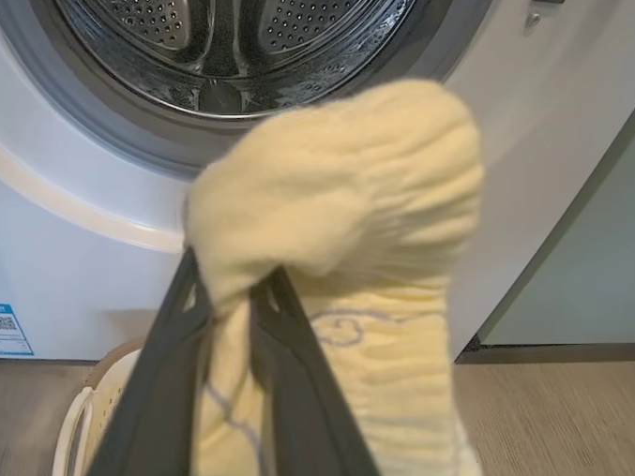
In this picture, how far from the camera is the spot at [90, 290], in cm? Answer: It's roughly 43.8 cm from the lens.
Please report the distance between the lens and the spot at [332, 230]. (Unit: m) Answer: The spot at [332, 230] sits about 0.074 m away.
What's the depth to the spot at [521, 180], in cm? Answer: 40.0 cm, roughly.
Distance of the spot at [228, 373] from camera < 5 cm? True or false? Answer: false
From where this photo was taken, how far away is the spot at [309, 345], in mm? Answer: Looks like 73 mm.
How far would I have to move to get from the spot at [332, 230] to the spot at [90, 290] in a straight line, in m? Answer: They're about 0.433 m apart.
